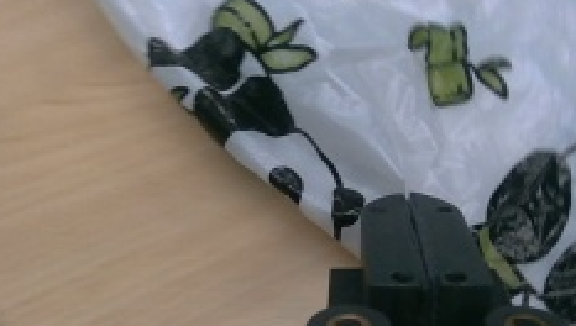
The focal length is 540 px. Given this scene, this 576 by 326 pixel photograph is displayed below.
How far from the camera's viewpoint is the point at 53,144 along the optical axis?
0.544 ft

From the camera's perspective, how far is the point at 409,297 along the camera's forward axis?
0.238 feet

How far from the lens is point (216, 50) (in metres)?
0.131

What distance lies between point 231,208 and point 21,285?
0.056 meters

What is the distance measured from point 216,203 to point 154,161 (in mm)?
24

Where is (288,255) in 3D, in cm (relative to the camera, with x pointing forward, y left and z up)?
(13.4, 0.0, -2.3)

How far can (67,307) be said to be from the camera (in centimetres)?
13.6

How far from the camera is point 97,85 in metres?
0.177

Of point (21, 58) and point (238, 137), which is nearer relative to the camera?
point (238, 137)

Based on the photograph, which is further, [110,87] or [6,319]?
[110,87]

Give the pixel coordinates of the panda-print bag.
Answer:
[569,72]

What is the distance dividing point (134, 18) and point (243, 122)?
41 mm

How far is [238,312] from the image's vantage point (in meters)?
0.127

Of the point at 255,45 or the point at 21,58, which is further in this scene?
the point at 21,58

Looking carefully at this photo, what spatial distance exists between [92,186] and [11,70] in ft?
0.195

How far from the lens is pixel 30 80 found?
182 mm

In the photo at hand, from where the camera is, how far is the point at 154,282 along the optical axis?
0.135 m

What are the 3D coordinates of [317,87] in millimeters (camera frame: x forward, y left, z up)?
(125, -7, 17)
